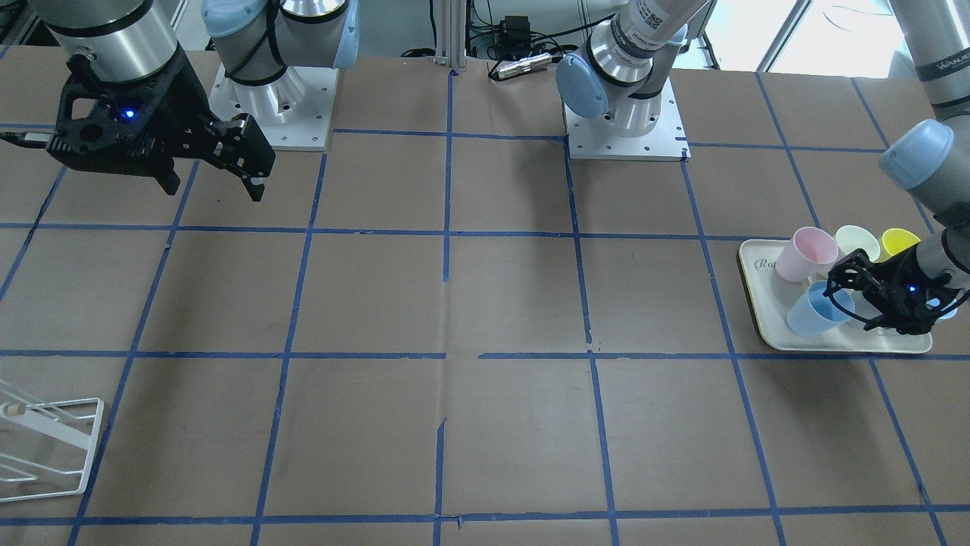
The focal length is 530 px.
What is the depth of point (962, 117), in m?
0.633
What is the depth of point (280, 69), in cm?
99.9
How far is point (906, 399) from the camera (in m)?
0.854
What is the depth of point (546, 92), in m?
1.163
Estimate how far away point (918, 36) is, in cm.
64.5
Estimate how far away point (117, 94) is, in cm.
41.0
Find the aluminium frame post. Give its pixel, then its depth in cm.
(450, 51), 115.8 cm
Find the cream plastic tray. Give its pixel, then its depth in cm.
(770, 296), 93.6 cm
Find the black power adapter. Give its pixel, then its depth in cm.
(514, 29), 226.8 cm
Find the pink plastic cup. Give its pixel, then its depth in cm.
(810, 249), 93.5 cm
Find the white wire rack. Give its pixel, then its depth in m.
(76, 422), 0.768 m
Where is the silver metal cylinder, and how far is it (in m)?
(523, 65), 1.180 m
